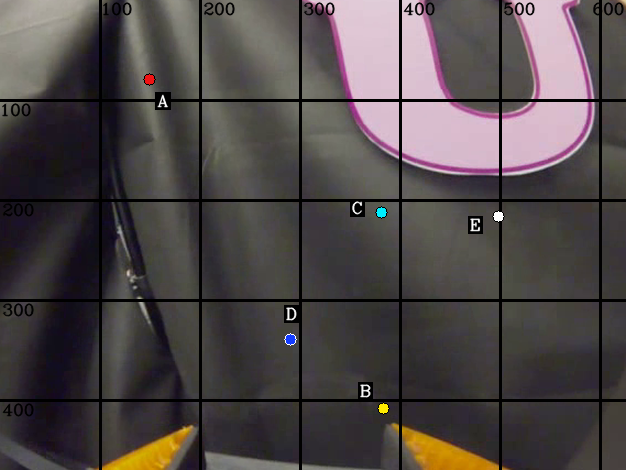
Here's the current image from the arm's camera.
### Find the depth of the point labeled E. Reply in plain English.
The point labeled E appears at a camera distance of 0.254 meters.

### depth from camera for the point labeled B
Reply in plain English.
The point labeled B sits 0.314 meters from the camera.

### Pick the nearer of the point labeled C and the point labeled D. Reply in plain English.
In the depth comparison of the point labeled C and the point labeled D, the closer one is the point labeled C.

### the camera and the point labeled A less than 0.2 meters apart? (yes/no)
No

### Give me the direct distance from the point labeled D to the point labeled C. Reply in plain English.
The direct distance between the point labeled D and the point labeled C works out to 0.159 meters.

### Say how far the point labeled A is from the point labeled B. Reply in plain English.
Going straight from the point labeled A to the point labeled B covers 0.438 meters.

